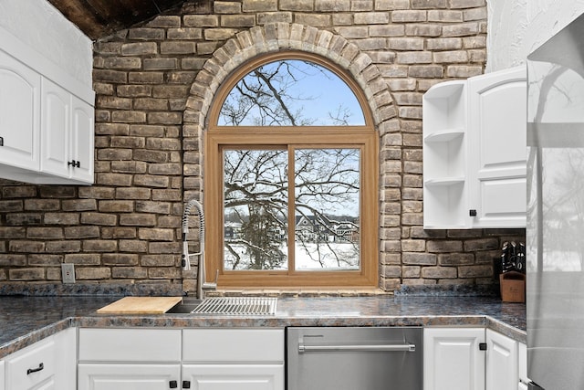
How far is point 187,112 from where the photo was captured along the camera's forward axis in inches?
121

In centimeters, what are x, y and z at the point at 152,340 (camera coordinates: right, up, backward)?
(-64, -67, -243)

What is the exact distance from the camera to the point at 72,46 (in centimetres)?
286

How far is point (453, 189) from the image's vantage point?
293 cm

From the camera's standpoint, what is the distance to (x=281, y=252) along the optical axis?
3.24 m

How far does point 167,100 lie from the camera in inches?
122

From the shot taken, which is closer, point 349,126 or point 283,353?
point 283,353

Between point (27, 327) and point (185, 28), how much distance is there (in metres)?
1.85

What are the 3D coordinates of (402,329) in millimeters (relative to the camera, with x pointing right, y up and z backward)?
(507, -613, -2416)

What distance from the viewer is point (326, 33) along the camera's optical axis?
10.1 ft

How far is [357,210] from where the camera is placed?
3244 millimetres

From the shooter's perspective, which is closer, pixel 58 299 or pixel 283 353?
pixel 283 353

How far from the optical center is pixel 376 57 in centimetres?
309

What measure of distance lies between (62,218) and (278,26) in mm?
1669

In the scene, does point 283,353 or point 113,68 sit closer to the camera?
point 283,353

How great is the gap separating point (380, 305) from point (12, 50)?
2078 millimetres

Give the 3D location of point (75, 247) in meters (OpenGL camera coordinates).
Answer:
(-1.25, -0.31, -3.05)

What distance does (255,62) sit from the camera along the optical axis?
10.4ft

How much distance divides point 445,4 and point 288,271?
72.2 inches

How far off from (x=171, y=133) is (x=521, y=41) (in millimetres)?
1982

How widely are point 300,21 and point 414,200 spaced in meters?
1.24
